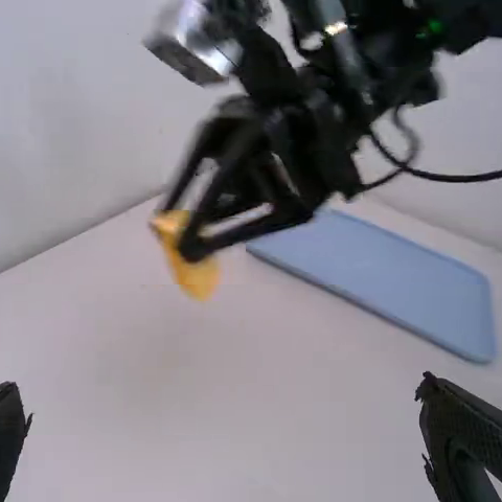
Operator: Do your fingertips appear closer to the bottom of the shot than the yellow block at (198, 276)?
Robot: Yes.
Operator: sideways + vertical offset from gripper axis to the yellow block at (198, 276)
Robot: 0.6 inches left / 1.9 inches down.
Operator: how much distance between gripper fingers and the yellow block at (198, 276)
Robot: 6.1 inches.
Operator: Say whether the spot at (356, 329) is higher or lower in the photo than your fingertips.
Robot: Higher.
